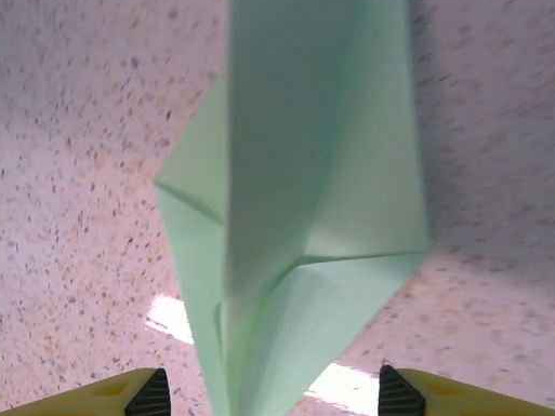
Judging by eye, the spot at pixel 164,224 is 18.9 cm from the camera.
Between the spot at pixel 96,155 and the spot at pixel 491,146, the one that comes first in depth is the spot at pixel 491,146.
The spot at pixel 502,411 appears at a camera distance of 6.9 cm.
The spot at pixel 238,65 lies at roughly 16.5 cm from the camera.
The spot at pixel 345,314 lies at roughly 16.6 cm from the camera.
The camera is separated from the spot at pixel 382,161 by 15.9 cm.
